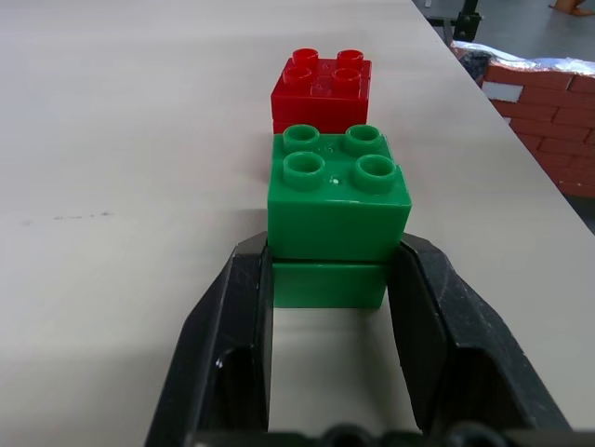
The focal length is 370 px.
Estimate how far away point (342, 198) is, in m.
0.083
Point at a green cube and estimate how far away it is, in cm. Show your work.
Position in the image: (339, 202)
Opposite edges: (269, 193), (407, 193)
Apparent size = 407 − 269 = 138 px
True size ≈ 3.2 cm
Distance = focal length × true size / apparent size = 370 × 3.2 / 138 = 8.6 cm
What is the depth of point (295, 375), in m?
0.085
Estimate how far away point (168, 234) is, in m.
0.119
